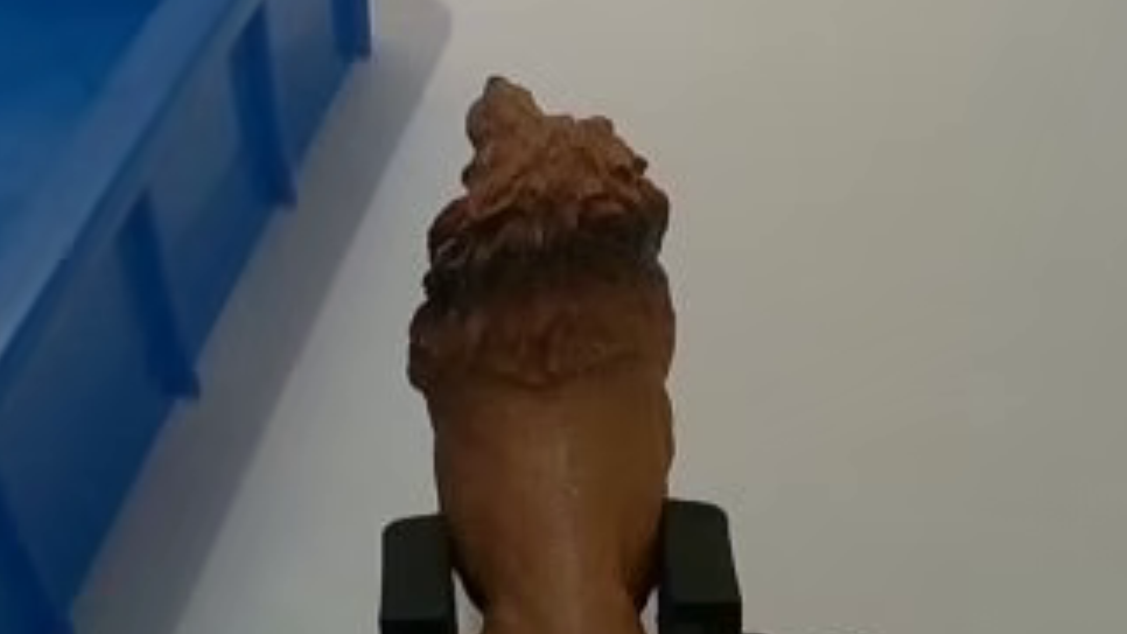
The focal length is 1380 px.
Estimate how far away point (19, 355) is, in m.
0.160
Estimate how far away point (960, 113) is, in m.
0.299
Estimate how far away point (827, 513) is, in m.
0.230
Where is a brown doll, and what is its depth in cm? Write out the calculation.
Position in the image: (547, 324)
Opposite edges: (435, 456), (669, 463)
Apparent span = √((669 − 435)² + (463 − 456)²) = 234 px
Real span ≈ 2.8 cm
Depth = focal length × real span / apparent span = 1380 × 2.8 / 234 = 16.5 cm
